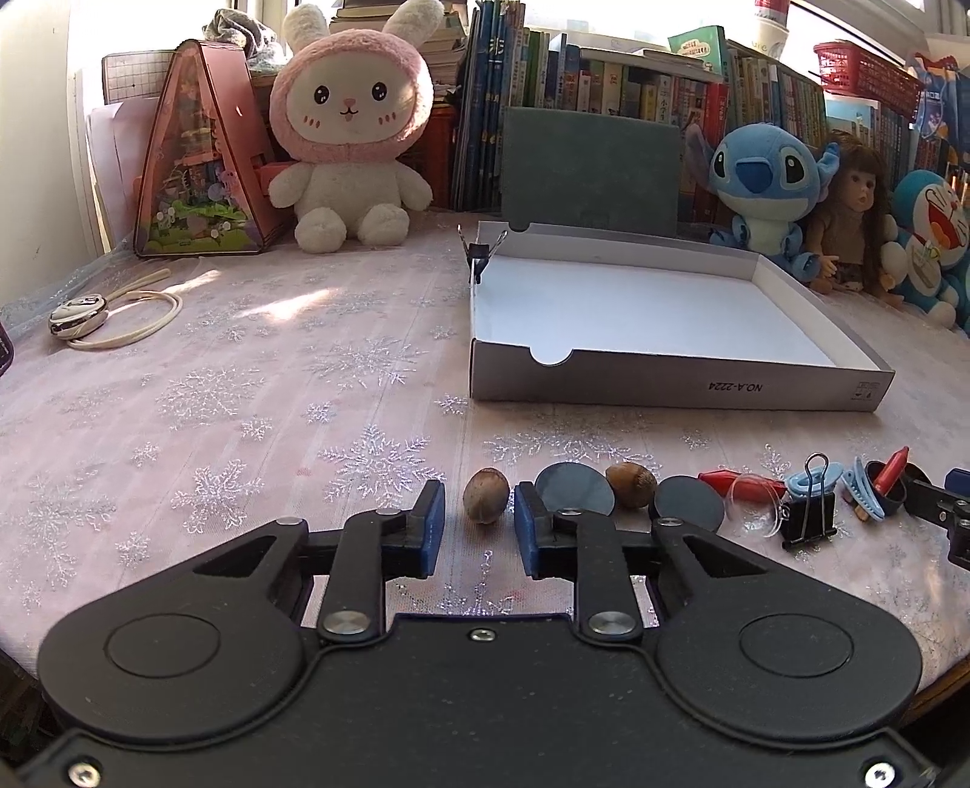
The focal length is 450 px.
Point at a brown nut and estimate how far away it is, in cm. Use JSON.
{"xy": [486, 494], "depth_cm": 16.1}
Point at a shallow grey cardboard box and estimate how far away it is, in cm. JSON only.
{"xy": [667, 388], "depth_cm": 22.4}
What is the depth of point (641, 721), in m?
0.040
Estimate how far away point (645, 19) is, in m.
0.568
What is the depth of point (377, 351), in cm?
26.4
